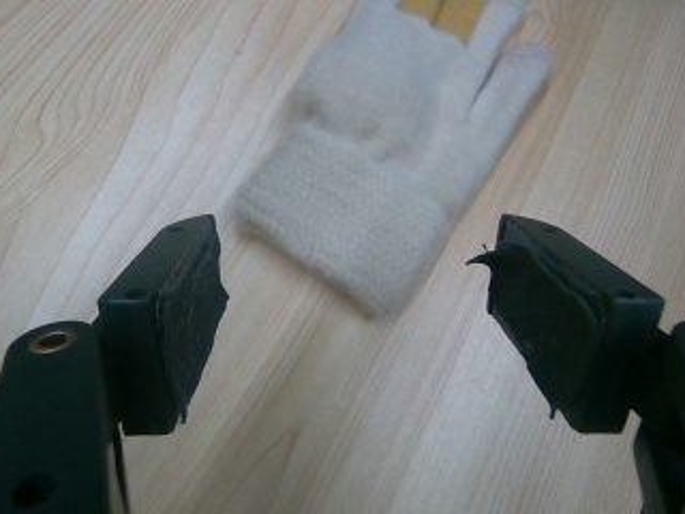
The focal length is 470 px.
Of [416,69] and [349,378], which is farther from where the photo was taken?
[416,69]

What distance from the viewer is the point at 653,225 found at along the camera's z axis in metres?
0.22

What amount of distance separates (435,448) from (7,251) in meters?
0.18

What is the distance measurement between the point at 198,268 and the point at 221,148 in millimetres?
124

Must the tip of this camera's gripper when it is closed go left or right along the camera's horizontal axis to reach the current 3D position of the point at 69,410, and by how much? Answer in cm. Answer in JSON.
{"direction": "left", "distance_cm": 3.5}

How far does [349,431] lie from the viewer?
0.17 metres

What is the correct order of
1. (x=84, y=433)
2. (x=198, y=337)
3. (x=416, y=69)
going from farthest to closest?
(x=416, y=69) > (x=198, y=337) > (x=84, y=433)

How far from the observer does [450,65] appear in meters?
0.22

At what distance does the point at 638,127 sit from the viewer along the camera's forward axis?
0.780 feet

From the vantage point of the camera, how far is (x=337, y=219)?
178 millimetres

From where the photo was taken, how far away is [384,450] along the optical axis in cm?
16.8

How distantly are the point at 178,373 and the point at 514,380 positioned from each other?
145mm

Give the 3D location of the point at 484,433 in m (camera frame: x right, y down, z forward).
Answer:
(0.053, 0.066, 0.176)

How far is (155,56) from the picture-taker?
213 millimetres

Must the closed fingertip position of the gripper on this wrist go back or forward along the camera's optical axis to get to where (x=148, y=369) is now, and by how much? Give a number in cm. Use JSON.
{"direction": "back", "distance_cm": 3.4}

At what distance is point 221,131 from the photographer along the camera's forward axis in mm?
204

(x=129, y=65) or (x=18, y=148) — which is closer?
(x=18, y=148)

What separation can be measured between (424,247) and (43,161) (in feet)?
0.53

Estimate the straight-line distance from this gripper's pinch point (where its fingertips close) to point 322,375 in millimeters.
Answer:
83

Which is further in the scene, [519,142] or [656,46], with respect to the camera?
[656,46]

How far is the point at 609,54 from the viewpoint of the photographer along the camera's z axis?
0.829ft

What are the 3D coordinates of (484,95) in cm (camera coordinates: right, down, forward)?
(6.7, -7.6, 22.1)

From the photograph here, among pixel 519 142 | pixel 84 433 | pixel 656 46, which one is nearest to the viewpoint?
pixel 84 433

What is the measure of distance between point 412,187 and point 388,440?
9.8 centimetres

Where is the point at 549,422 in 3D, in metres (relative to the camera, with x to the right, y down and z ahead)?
(0.079, 0.064, 0.181)

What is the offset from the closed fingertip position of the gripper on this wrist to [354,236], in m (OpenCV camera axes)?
(0.004, -0.003, 0.070)
